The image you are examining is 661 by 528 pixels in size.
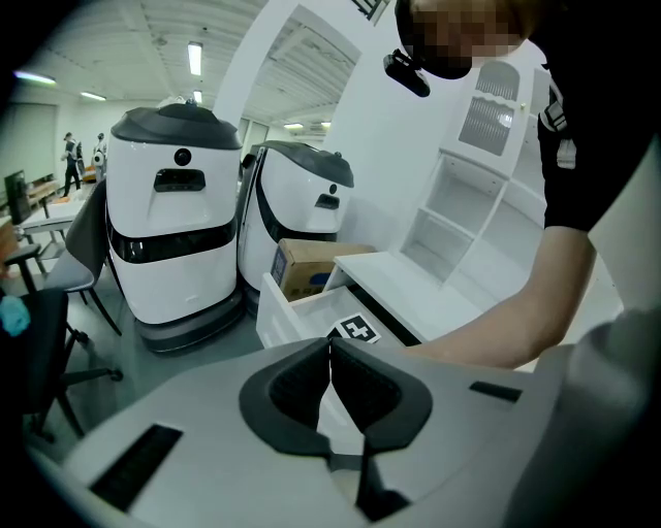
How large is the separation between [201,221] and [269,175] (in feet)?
1.27

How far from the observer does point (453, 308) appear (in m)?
0.48

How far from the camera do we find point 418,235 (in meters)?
0.81

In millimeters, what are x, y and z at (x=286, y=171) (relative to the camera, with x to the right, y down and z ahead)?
(-188, -415, 640)

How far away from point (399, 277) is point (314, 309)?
1.018ft

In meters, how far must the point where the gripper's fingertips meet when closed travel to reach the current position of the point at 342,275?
0.43

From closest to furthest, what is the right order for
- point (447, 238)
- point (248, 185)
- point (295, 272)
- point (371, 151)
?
point (295, 272)
point (447, 238)
point (248, 185)
point (371, 151)

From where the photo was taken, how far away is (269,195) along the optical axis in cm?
70.6

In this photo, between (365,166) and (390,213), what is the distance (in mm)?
429

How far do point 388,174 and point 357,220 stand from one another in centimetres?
38.5

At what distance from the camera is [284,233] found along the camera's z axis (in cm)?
75.8

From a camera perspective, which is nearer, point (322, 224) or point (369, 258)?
point (369, 258)

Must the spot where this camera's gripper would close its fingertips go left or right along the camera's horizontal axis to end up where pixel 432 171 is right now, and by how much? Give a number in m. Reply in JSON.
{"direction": "right", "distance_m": 0.427}

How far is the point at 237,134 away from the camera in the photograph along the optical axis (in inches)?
18.18

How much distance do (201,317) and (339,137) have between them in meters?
1.67

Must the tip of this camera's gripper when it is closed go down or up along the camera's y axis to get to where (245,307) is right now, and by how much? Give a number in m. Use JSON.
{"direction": "down", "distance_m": 0.255}

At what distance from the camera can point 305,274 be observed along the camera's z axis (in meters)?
0.59

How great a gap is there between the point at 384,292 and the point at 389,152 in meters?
0.99

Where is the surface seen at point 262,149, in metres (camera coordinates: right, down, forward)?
(-0.352, -0.616, 0.699)

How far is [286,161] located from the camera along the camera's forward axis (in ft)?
2.04

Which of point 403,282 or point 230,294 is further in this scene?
point 230,294

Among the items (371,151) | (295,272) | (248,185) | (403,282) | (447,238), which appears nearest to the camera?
(403,282)

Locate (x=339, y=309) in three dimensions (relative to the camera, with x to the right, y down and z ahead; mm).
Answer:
(42, 178, 571)

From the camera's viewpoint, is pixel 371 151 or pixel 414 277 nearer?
pixel 414 277

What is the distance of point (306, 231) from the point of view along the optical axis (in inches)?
31.76

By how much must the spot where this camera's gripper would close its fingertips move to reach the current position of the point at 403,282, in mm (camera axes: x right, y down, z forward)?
(248, 13, 390)

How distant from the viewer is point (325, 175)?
0.69 meters
